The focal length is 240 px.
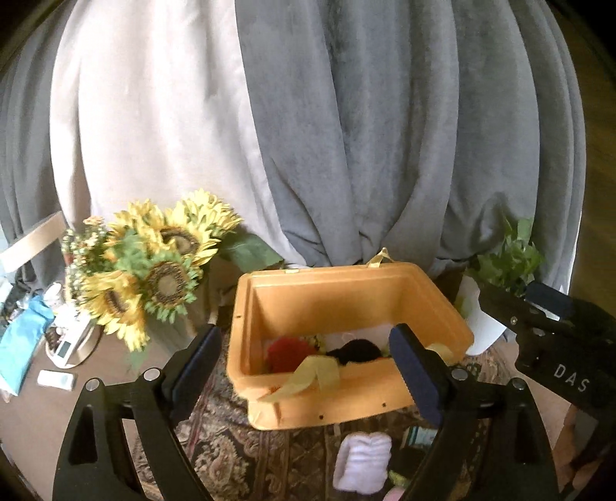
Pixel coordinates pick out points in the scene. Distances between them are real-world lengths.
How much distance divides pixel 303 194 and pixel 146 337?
310mm

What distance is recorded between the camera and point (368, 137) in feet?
1.027

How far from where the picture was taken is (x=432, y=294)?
1.046ft

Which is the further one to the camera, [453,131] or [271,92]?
[271,92]

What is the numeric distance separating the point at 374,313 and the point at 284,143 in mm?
332

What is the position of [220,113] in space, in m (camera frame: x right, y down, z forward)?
(-0.133, -0.235, 0.302)

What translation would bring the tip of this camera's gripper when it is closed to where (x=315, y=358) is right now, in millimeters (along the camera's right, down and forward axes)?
(9, 55, 78)

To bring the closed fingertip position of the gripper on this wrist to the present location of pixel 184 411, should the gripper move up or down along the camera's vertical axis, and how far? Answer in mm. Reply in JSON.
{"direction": "down", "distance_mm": 19}

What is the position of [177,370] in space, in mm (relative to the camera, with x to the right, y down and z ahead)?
(-47, 40, 71)

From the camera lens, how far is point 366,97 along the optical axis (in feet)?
0.896

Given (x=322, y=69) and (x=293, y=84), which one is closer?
(x=322, y=69)

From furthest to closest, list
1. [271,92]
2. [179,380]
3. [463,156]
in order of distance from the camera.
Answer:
[463,156], [271,92], [179,380]

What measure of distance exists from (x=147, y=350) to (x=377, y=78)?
620 millimetres

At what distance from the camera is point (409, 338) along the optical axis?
3.58 inches

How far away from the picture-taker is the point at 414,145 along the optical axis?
316 mm

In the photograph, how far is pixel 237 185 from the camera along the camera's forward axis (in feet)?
1.181

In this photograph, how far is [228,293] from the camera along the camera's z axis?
0.485 metres

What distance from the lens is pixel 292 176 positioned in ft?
1.230

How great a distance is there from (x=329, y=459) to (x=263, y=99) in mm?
544

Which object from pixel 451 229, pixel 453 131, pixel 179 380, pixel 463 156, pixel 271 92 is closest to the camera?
pixel 179 380

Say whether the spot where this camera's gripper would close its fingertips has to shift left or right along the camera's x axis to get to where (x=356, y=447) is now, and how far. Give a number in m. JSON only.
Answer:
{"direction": "right", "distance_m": 0.060}

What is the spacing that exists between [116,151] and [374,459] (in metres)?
0.595

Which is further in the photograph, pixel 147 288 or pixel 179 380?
pixel 147 288

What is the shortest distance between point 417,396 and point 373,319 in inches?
14.28

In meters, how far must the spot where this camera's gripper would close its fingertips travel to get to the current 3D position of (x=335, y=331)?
0.307

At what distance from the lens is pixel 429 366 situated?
0.239 ft

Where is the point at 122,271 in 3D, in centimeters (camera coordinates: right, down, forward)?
(-18.5, 0.9, 18.6)
